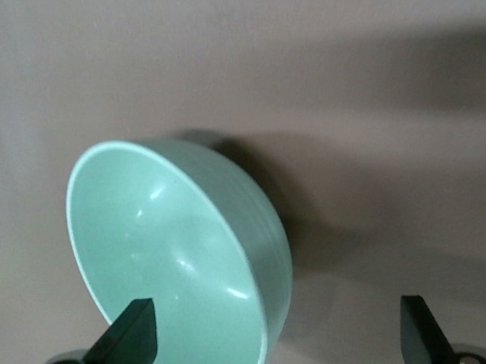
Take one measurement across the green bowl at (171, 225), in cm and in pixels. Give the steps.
Real size ~ 12.6 cm
Edges: (88, 150), (271, 349)
Size in the image = sqrt((271 - 88)**2 + (349 - 150)**2) = 270 px
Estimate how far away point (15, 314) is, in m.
0.47
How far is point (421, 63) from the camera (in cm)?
15.9
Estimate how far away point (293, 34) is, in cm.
18.4
